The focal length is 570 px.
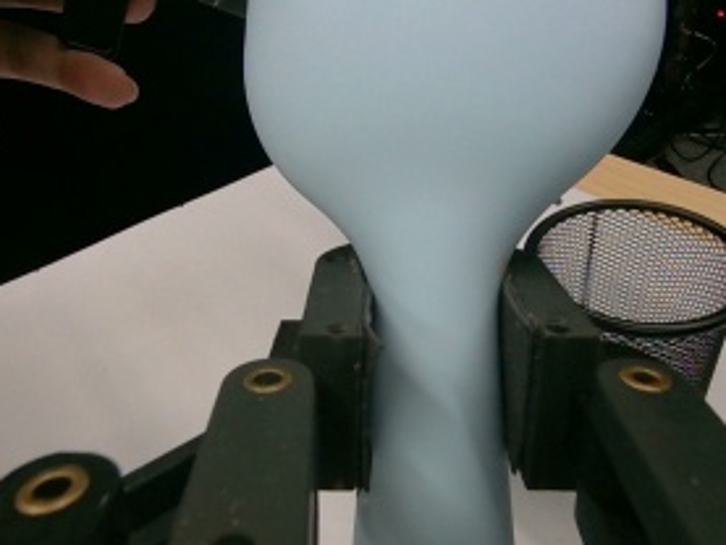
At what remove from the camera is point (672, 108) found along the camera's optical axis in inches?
67.44

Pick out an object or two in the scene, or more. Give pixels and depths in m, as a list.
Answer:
- cup [643, 284]: 0.277 m

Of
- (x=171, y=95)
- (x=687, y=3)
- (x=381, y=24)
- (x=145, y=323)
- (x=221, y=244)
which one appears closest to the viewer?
(x=381, y=24)

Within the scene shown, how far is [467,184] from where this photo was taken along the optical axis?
0.085 meters

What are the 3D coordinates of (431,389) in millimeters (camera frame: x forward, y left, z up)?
(88, -11, -18)

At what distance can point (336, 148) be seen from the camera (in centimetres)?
8.6

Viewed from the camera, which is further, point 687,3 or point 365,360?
point 687,3

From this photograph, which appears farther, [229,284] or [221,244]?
[221,244]

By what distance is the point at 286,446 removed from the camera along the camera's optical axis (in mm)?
57

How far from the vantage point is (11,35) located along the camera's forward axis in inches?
7.41

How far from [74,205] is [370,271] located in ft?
2.743

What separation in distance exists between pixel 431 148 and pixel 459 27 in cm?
1.7

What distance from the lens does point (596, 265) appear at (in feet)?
0.924

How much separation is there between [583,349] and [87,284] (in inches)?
17.10

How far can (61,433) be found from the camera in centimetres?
32.9

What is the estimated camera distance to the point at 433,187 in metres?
0.085

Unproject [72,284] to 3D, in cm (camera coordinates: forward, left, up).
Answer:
(43.9, 22.2, -0.9)
